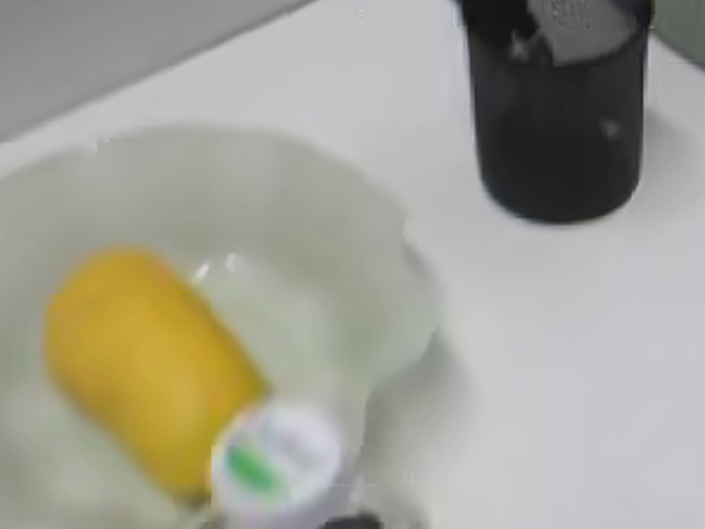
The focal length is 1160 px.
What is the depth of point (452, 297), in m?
0.51
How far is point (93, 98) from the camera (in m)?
0.60
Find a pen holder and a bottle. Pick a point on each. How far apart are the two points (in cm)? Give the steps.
Pen holder: at (559, 107), depth: about 47.8 cm
Bottle: at (281, 463), depth: about 26.3 cm
Difference in the image plane: about 13.4 cm
Depth difference = 47.8 - 26.3 = 21.5 cm
Total distance = sqrt(difference in the image plane^2 + depth difference^2) = sqrt(13.4^2 + 21.5^2) = 25.3 cm
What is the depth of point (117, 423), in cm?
43.1
